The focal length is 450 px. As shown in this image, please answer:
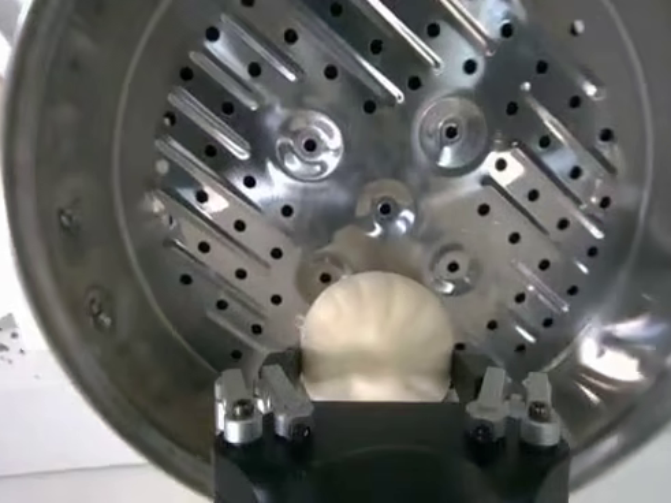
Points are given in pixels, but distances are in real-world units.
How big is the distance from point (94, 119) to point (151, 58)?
1.54 inches

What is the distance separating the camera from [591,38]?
0.673ft

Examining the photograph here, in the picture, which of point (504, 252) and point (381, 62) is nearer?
point (381, 62)

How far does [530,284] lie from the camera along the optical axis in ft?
0.814

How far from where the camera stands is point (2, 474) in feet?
1.635

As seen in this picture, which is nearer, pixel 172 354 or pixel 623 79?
pixel 623 79

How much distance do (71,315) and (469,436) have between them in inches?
6.58

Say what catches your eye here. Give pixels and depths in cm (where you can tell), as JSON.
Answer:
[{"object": "steamed baozi", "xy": [375, 338]}, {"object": "perforated tray", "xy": [364, 164], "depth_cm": 23.2}]

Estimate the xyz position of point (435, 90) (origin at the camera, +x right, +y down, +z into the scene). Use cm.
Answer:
(4.9, -7.9, 21.9)

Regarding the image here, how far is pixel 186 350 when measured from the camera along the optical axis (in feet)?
0.857

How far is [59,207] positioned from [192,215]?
65 millimetres

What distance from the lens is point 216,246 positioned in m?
0.251

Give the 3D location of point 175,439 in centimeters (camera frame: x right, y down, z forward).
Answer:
(-7.4, 8.7, 21.0)

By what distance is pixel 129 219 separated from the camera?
0.236 metres

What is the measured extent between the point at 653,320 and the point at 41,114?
27.9cm

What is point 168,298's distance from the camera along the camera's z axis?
0.837 feet

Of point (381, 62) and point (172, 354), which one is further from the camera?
point (172, 354)

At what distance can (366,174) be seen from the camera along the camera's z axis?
0.233m
